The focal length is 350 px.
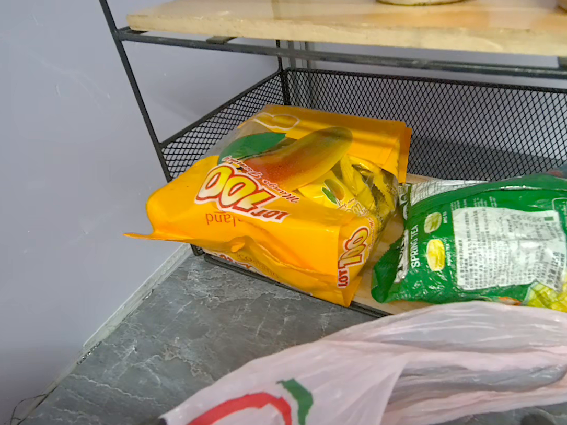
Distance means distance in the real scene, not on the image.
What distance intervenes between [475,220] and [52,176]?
0.28 m

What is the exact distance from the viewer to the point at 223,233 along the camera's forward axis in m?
0.21

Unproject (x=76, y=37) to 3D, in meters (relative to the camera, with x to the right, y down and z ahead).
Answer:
(-0.136, -0.109, 0.269)

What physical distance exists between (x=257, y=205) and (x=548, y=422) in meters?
0.17

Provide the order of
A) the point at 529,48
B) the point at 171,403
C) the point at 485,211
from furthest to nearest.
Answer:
the point at 171,403
the point at 485,211
the point at 529,48

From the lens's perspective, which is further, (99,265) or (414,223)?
(99,265)

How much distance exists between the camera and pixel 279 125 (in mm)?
281

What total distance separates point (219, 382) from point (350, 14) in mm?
153

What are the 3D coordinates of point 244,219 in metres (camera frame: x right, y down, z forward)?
(-0.020, 0.004, 0.203)

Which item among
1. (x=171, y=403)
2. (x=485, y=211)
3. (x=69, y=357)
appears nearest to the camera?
(x=485, y=211)

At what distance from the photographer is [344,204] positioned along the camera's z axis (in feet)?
0.74

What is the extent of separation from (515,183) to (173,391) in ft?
0.80

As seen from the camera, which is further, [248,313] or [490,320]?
[248,313]

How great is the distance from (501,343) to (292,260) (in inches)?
4.38

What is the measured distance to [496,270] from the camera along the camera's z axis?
179 millimetres

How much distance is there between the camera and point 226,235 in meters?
0.21

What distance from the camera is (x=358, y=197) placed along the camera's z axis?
0.23 metres

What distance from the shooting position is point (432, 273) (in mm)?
189

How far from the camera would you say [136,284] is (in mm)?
335

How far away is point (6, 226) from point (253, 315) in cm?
16.5

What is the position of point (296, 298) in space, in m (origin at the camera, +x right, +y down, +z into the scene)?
(0.011, 0.059, 0.257)

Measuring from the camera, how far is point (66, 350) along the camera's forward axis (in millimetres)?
294

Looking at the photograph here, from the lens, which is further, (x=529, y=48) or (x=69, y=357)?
(x=69, y=357)
